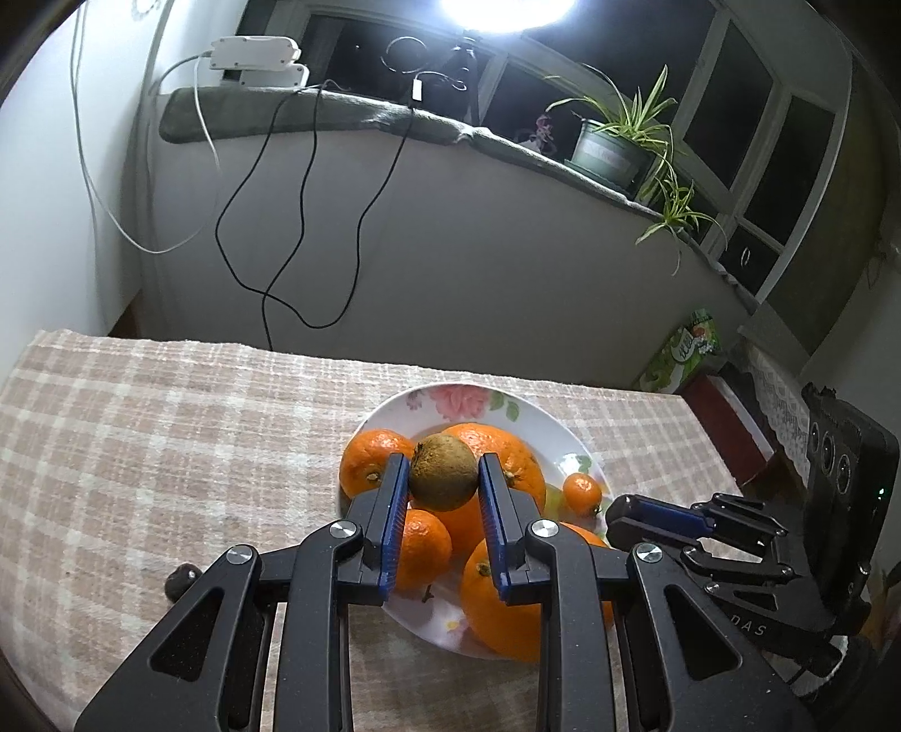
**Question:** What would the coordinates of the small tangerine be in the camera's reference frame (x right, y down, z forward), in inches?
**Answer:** (3.4, 2.9, 7.7)

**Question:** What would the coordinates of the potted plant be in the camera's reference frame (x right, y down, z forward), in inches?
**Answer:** (11.9, -16.2, 18.7)

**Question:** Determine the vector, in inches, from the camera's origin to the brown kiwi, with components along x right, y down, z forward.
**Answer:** (0.0, 1.2, 4.4)

